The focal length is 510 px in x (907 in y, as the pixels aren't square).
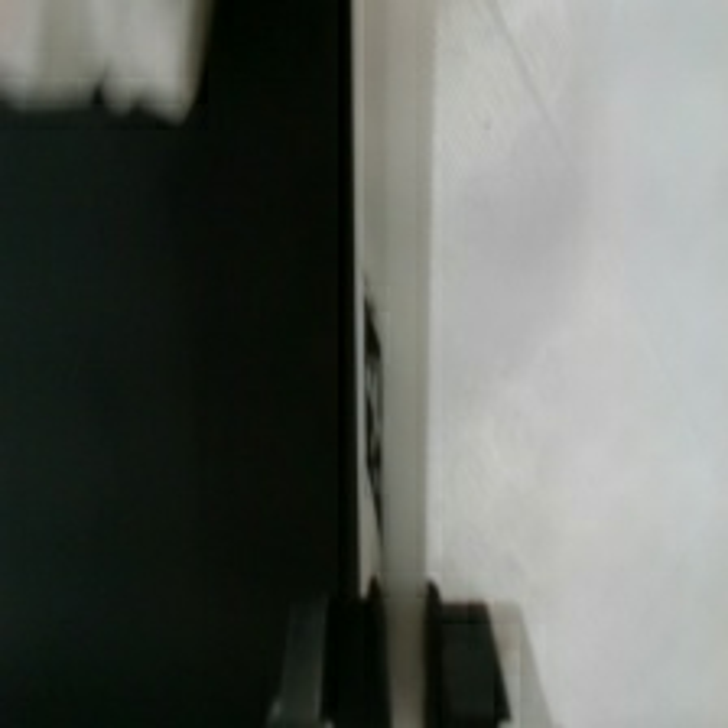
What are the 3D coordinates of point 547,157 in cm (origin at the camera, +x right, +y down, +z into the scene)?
(4.9, -3.1, 14.2)

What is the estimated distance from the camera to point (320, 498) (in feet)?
0.499

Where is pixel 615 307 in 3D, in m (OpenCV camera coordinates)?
(0.072, -0.008, 0.150)

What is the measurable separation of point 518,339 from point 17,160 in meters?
0.137

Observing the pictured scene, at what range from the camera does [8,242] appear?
135mm

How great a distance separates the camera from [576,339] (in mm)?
151

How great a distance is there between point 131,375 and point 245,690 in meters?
0.065

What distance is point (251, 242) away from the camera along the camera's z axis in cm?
13.9

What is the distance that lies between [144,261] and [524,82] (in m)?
0.106

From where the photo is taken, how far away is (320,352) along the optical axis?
0.146 m

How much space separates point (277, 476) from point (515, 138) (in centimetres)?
8.6

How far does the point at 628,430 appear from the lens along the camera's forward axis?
15.7cm

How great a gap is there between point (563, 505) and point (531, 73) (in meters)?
0.074

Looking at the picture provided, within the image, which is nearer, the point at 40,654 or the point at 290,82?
the point at 290,82

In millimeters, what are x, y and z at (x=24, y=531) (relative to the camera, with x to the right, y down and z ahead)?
(-99, 28, 148)

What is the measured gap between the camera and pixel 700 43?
0.459ft

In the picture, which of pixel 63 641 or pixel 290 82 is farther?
pixel 63 641

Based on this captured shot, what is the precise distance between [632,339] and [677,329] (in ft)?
0.046

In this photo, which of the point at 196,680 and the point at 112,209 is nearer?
the point at 112,209

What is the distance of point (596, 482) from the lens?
0.522 ft

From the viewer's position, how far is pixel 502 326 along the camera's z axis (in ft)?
0.488
